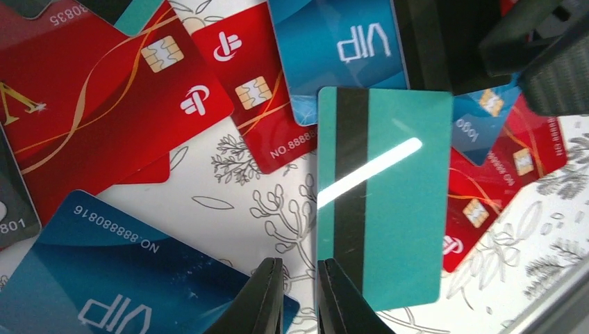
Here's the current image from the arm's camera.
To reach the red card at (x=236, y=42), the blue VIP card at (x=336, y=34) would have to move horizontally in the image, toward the left.
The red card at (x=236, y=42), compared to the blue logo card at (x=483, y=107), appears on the left side in the image.
